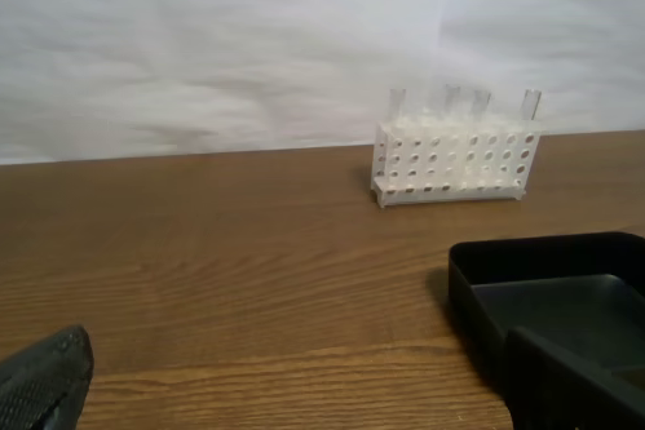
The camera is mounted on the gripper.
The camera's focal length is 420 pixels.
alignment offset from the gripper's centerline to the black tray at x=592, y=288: Right by 10.2 in / down by 6.3 in
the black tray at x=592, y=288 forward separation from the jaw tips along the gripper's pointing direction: 9.1 in
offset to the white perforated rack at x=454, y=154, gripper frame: Right by 6.4 in / down by 3.2 in / forward by 14.1 in
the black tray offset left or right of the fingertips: Right by 10.2 in
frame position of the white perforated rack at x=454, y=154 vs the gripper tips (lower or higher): Higher
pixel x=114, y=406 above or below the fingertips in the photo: Below
